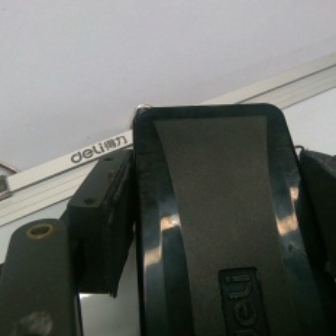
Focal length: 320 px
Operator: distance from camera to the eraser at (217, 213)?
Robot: 80 mm
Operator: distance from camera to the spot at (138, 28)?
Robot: 175 mm
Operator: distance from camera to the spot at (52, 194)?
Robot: 114 mm
